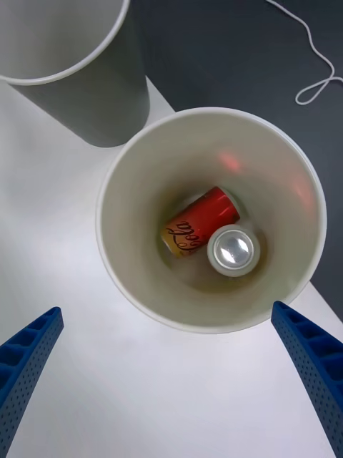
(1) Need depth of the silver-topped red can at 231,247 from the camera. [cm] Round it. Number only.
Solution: 35
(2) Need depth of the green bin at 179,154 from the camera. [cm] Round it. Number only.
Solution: 33
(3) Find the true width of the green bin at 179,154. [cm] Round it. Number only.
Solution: 20
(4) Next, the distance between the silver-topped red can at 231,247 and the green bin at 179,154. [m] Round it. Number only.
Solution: 0.13
